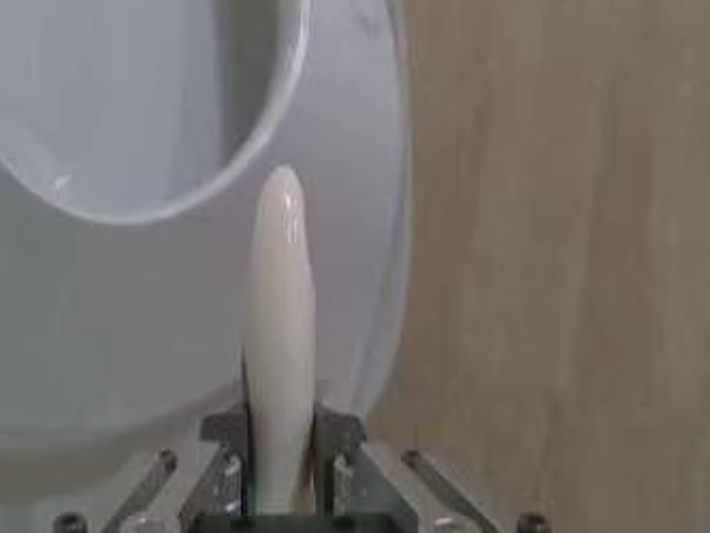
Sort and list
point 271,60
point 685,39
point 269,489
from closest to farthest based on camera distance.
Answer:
point 269,489 → point 271,60 → point 685,39

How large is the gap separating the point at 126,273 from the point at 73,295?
0.075ft

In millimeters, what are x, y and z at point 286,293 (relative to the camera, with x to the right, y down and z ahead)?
(-20, 5, 194)

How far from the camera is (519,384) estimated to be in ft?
2.12

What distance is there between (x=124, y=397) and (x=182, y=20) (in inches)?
6.46

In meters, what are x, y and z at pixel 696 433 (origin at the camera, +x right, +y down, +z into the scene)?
(0.251, 0.093, 0.564)

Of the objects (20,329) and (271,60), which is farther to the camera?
(271,60)

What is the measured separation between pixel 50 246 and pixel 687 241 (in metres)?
0.51

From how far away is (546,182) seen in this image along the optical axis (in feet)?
2.16

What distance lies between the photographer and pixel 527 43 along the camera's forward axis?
2.253 ft

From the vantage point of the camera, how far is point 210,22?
1.169 feet

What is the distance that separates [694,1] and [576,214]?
0.16 metres

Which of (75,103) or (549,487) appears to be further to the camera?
(549,487)

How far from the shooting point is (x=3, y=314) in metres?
0.22

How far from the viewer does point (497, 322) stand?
0.67 metres

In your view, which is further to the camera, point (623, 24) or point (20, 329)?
point (623, 24)

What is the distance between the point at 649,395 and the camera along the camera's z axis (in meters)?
0.58

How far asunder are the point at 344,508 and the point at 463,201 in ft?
1.78

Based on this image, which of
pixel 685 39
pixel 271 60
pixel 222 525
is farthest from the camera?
pixel 685 39

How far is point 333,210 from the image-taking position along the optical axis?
34.5 cm

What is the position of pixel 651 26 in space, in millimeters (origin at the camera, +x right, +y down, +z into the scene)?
(249, -155, 624)

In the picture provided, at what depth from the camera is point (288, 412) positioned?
192 millimetres

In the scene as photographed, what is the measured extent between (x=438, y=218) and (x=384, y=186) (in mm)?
353
